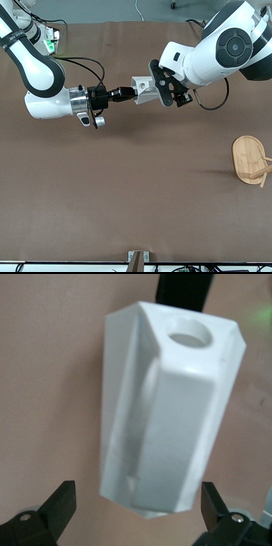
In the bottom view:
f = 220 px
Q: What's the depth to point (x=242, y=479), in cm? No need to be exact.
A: 65 cm
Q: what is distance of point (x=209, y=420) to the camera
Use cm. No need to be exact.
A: 16 cm
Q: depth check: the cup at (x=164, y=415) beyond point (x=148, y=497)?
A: No
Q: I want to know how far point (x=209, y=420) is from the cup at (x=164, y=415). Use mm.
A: 34 mm
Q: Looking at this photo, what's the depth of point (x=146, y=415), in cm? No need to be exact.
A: 17 cm
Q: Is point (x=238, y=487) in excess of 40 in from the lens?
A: No
